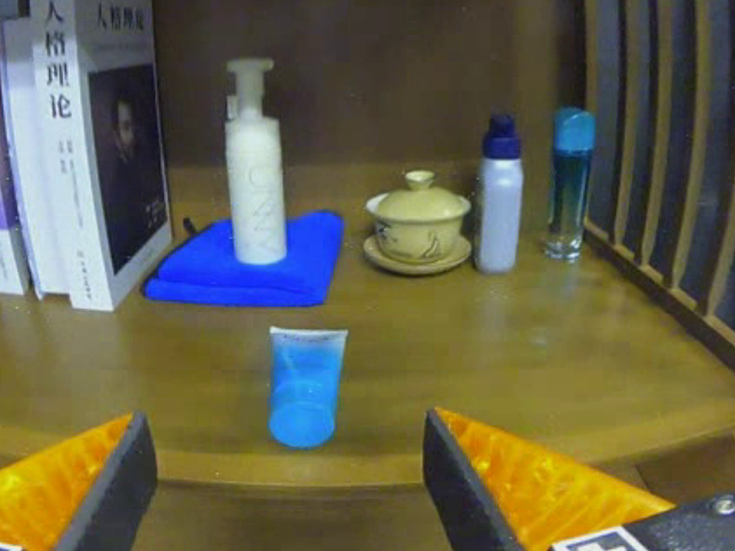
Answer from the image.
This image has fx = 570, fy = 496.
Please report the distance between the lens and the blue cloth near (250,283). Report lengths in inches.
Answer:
16.1 in
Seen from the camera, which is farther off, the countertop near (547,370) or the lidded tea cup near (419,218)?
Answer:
The lidded tea cup
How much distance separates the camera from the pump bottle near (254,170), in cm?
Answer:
42.0 cm
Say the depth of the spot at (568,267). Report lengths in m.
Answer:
0.467 m
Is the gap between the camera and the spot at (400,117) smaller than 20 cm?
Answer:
No
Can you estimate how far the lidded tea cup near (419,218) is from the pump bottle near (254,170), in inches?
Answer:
5.2 in
